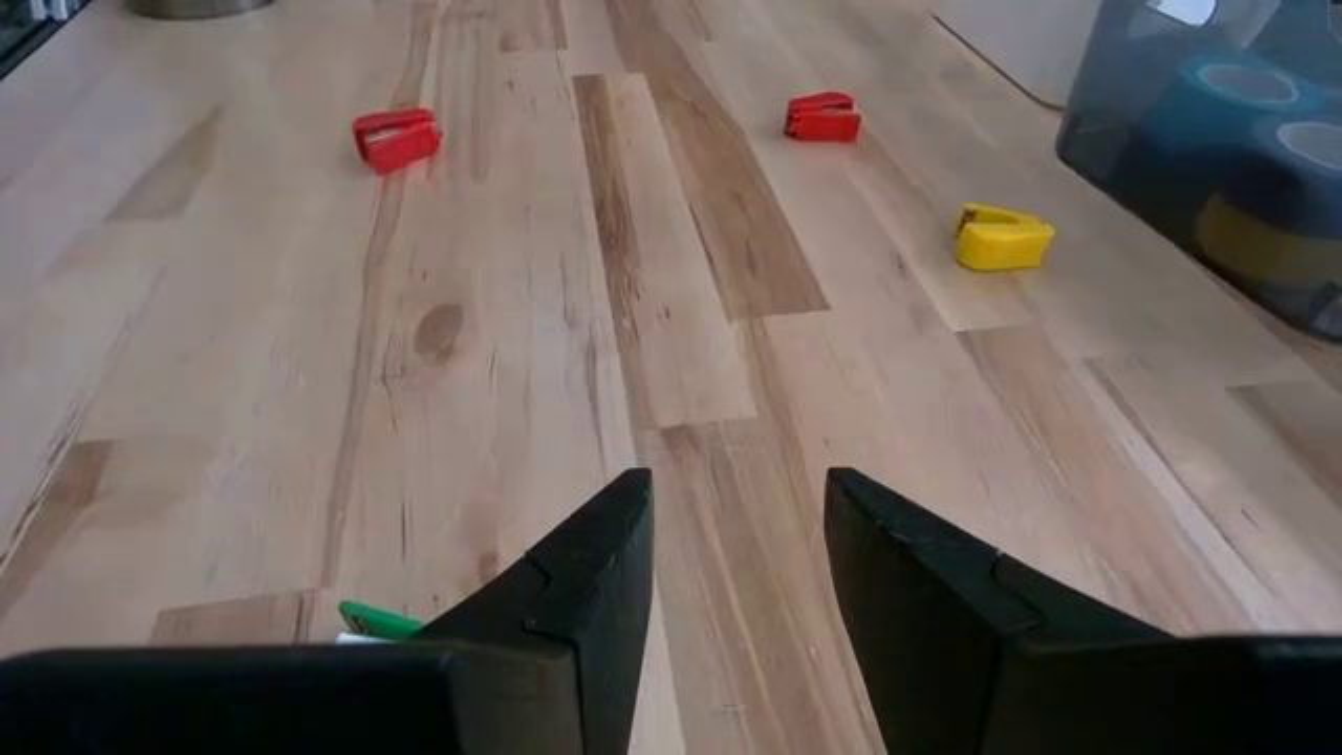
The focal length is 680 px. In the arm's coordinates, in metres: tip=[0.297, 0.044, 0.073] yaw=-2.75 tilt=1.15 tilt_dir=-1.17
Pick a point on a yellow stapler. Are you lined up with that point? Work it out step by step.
Yellow stapler: at (1003, 238)
Spot straight below the gripper: (730, 698)
Offset right in the picture ≈ 0.123 m
Offset up in the picture ≈ 0.184 m
Picture right, in the arm's axes = (cos(yaw), sin(yaw)) = (cos(-2.75), sin(-2.75)) = (-0.924, -0.382)
Picture up, in the arm's axes = (-sin(yaw), cos(yaw)) = (0.382, -0.924)
Move = offset right × picture right + offset up × picture up = 0.123 × (-0.924, -0.382) + 0.184 × (0.382, -0.924) = (-0.043, -0.217) m
Target = tip + move = (0.297, 0.044) + (-0.043, -0.217) = (0.254, -0.173) m
Distance to move = √((-0.043)² + (-0.217)²) = 0.221 m
Lined up (within 0.02 m)? 0.221 ≥ 0.02, so no
